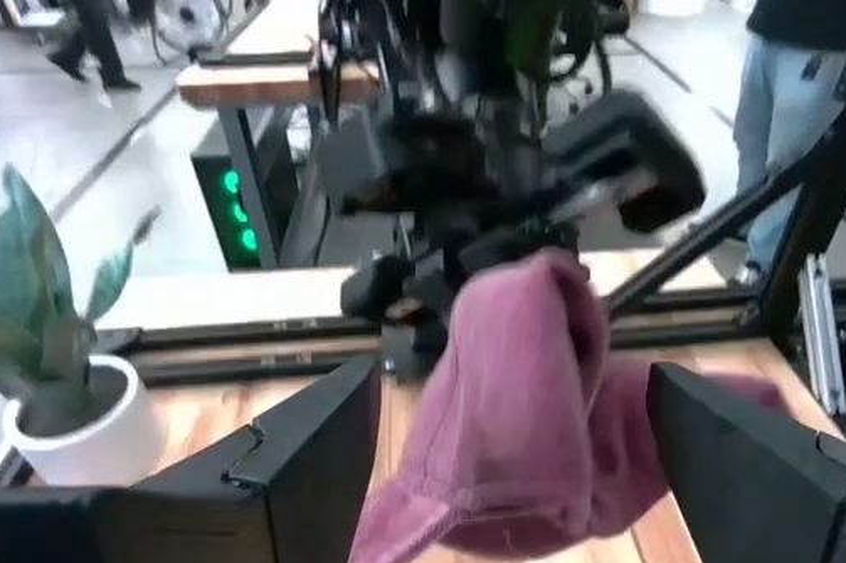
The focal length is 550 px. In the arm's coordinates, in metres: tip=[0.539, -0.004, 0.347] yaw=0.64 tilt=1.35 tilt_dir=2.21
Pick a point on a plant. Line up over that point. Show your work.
Plant: pixel (14, 333)
Going straight down, the gripper lands: below the image
Error right in the image ~ -0.322 m
Error up in the image ~ 0.202 m
Image right, in the arm's axes = (cos(yaw), sin(yaw)) = (cos(0.64), sin(0.64)) = (0.802, 0.597)
Image up, in the arm's axes = (-sin(yaw), cos(yaw)) = (-0.597, 0.802)
Move = error right * image right + error up * image up = -0.322 * (0.802, 0.597) + 0.202 * (-0.597, 0.802) = (-0.379, -0.030) m
Goal = tip + move = (0.539, -0.004) + (-0.379, -0.030) = (0.160, -0.034) m
Distance to move = sqrt((-0.379)**2 + (-0.030)**2) = 0.380 m
Lined up before the move (within 0.02 m)? 0.380 >= 0.02, so no
